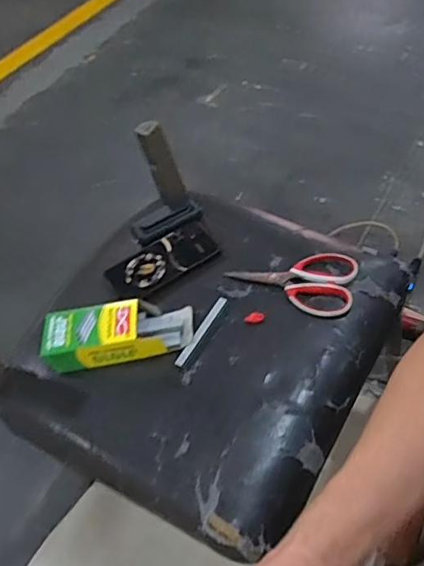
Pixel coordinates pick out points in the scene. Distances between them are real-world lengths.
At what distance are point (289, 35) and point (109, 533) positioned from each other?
1732 mm

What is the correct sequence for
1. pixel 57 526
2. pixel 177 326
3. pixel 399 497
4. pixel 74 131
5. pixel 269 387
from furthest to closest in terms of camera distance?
1. pixel 74 131
2. pixel 57 526
3. pixel 177 326
4. pixel 269 387
5. pixel 399 497

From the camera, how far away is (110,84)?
1.925 metres

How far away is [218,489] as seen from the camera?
0.582 meters

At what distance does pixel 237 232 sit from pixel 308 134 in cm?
94.0

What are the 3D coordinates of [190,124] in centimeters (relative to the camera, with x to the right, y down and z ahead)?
(-6.2, -55.6, 183.5)

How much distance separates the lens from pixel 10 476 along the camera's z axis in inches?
46.52

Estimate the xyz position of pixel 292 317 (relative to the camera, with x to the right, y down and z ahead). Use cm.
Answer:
(11.3, 4.6, 68.6)

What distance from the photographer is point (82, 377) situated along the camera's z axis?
71.2 centimetres

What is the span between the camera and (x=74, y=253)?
4.910ft

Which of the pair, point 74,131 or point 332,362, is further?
point 74,131

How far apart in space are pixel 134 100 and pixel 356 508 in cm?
175.8

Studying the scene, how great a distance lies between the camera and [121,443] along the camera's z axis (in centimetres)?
65.5

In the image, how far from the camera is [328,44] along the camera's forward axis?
1.903m

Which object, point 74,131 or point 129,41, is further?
point 129,41

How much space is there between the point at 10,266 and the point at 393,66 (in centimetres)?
148.5

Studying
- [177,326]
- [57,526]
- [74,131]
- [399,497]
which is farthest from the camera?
[74,131]

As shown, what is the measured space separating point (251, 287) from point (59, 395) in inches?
11.27

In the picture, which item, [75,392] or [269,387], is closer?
[269,387]

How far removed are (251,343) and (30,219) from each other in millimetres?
1169

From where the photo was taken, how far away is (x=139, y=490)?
65.4 cm

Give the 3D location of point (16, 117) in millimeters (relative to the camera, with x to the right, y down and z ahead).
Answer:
(-672, -589, 1964)

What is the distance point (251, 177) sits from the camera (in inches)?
59.06
